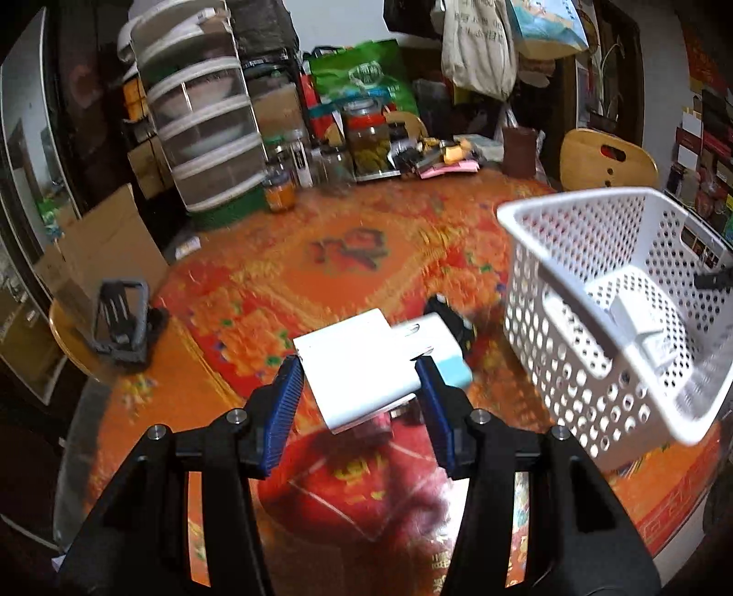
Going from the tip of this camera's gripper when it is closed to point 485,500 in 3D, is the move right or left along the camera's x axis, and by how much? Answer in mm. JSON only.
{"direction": "right", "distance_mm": 27}

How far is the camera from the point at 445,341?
22.9 centimetres

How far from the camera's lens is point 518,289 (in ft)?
0.655

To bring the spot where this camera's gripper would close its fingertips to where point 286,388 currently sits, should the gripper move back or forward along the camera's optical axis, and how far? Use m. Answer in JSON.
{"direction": "back", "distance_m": 0.039}

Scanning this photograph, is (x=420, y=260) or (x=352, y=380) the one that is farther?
(x=420, y=260)

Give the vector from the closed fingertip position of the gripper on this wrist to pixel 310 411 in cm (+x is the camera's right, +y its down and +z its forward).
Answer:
(-4.4, 7.8, 11.1)

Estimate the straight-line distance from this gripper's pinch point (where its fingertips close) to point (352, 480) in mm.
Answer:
129

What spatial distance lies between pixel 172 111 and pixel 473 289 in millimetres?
684

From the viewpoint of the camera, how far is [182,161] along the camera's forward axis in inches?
20.03

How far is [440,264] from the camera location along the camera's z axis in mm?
367

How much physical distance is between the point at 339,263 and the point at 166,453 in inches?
14.47

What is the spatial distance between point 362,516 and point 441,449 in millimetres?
156

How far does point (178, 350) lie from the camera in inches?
12.86

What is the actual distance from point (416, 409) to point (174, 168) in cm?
69.0

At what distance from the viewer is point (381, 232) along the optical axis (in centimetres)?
45.8

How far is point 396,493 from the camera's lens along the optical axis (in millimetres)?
172

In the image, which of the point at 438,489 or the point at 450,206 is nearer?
the point at 438,489

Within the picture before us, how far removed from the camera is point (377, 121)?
57.0cm

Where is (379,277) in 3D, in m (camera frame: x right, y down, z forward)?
(0.027, -0.016, 0.370)

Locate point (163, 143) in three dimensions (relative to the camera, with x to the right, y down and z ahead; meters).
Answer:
(-0.452, -0.338, 0.471)

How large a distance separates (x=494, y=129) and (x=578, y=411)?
1003 mm

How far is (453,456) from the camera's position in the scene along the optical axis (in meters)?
0.061

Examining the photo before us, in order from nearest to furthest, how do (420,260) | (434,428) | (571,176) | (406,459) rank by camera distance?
(434,428)
(406,459)
(420,260)
(571,176)

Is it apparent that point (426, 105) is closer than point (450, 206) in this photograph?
No

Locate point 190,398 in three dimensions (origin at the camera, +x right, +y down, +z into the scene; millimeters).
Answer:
(-192, 125, 264)

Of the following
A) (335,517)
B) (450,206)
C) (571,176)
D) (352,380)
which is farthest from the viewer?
(571,176)

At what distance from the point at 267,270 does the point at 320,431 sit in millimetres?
280
